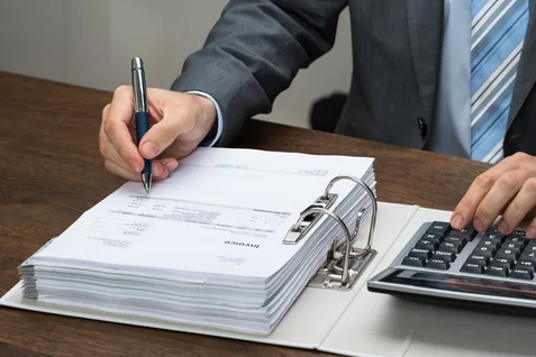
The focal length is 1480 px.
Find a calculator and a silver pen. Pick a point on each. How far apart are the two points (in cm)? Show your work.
Calculator: pixel (491, 271), depth ≈ 114.0 cm
Silver pen: pixel (141, 115), depth ≈ 136.7 cm
Offset in the image plane ≈ 32.6 cm
Depth offset = 136.7 − 114.0 = 22.7 cm
Distance = √(offset in the image plane² + depth offset²) = √(32.6² + 22.7²) = 39.7 cm
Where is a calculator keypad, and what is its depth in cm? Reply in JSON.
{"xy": [498, 253], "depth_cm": 117.6}
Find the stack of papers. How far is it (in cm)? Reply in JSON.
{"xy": [205, 239], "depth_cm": 118.3}
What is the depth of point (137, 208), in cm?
126.2
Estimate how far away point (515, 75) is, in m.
1.660
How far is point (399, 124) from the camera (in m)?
1.774
